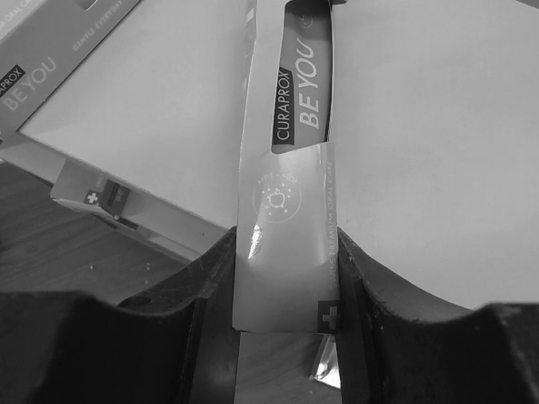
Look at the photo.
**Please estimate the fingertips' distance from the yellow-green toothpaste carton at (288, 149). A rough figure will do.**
0.04m

